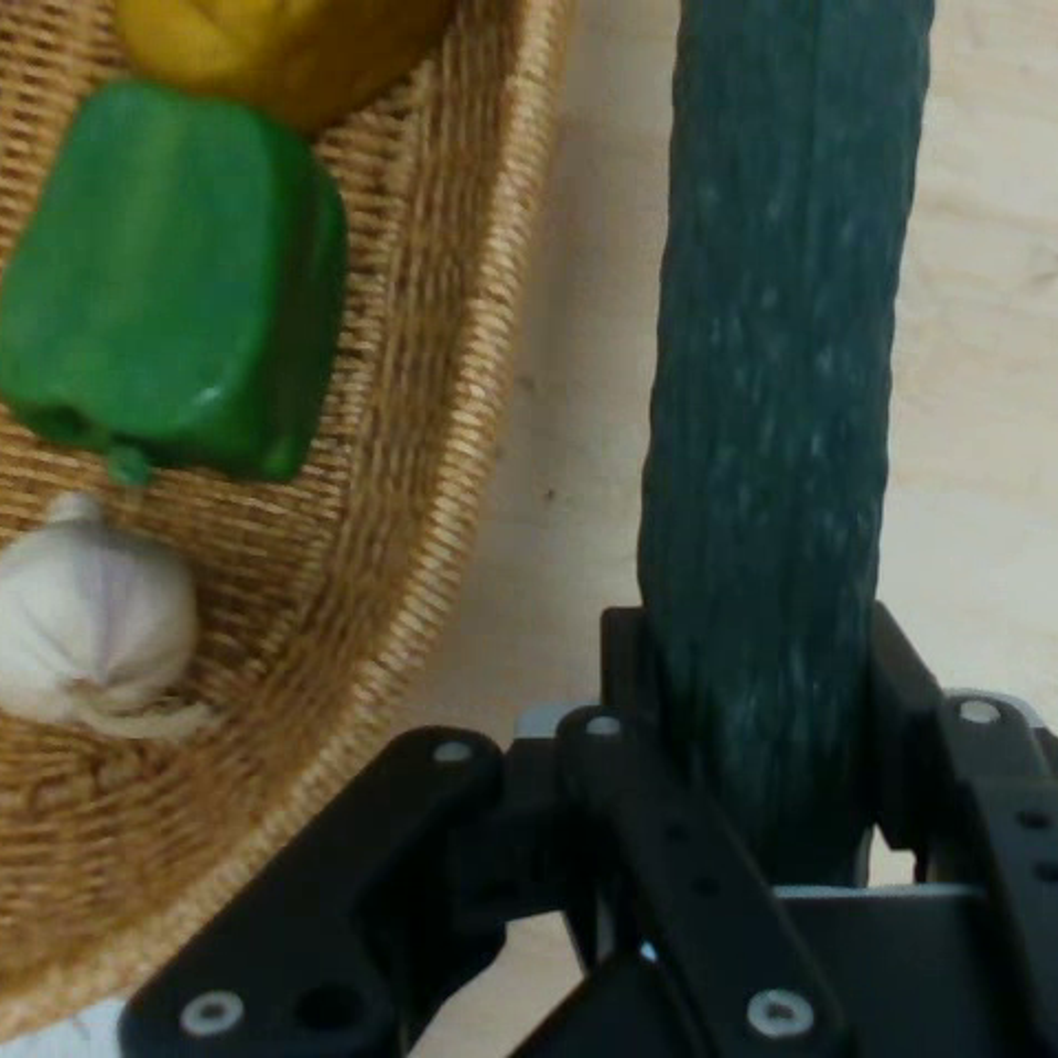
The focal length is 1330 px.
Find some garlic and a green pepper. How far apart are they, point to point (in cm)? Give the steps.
Garlic: at (73, 629), depth ≈ 27.6 cm
Green pepper: at (170, 298), depth ≈ 26.6 cm
Gap across the image ≈ 7.0 cm
Depth gap = 27.6 − 26.6 = 1.0 cm
Distance = √(gap across the image² + depth gap²) = √(7.0² + 1.0²) = 7.1 cm
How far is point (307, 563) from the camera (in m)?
0.310
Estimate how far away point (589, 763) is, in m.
0.135
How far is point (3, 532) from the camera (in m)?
0.319
